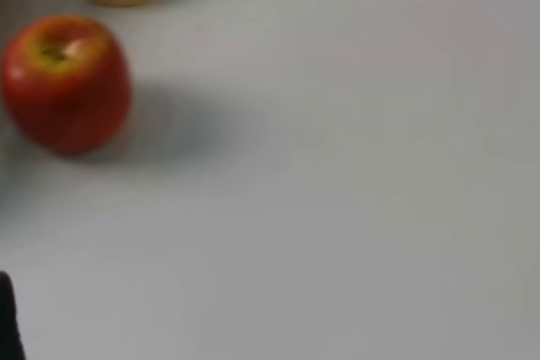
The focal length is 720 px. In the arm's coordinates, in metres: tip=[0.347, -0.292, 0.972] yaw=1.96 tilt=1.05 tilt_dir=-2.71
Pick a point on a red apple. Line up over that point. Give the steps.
Red apple: at (68, 83)
Spot straight below the gripper: below the image
Gap right in the image ≈ -0.138 m
Gap up in the image ≈ 0.221 m
Image right, in the arm's axes = (cos(yaw), sin(yaw)) = (cos(1.96), sin(1.96)) = (-0.379, 0.925)
Image up, in the arm's axes = (-sin(yaw), cos(yaw)) = (-0.925, -0.379)
Move = gap right * image right + gap up * image up = -0.138 * (-0.379, 0.925) + 0.221 * (-0.925, -0.379) = (-0.152, -0.211) m
Target = tip + move = (0.347, -0.292) + (-0.152, -0.211) = (0.195, -0.503) m
Distance to move = sqrt((-0.152)^2 + (-0.211)^2) = 0.260 m
Lined up before the move (within 0.02 m)? 0.260 >= 0.02, so no
